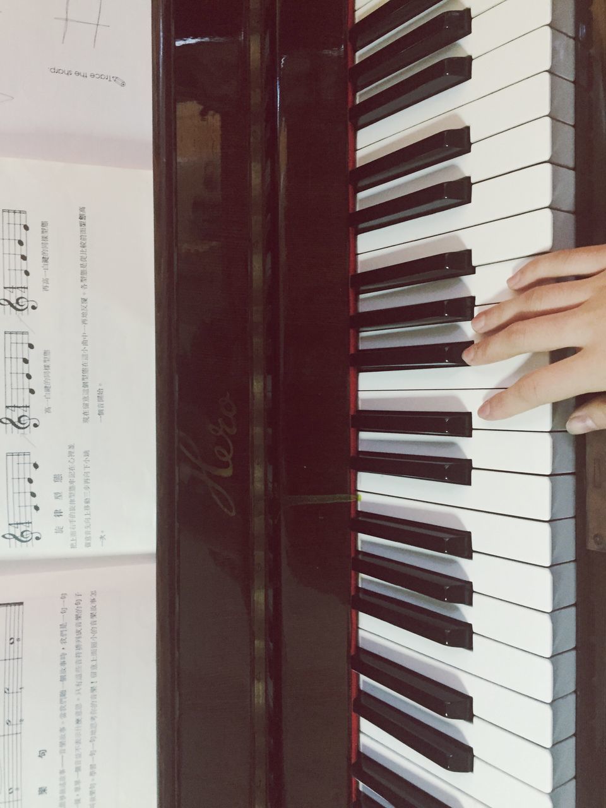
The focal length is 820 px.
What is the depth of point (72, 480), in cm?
54.4
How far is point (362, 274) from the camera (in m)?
0.55
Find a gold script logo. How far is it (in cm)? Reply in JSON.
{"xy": [219, 452], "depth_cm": 52.7}
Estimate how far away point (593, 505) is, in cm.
47.8
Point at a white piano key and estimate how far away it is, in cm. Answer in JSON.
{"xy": [487, 695], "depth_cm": 50.3}
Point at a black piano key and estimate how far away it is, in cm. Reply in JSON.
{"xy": [412, 89], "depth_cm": 51.2}
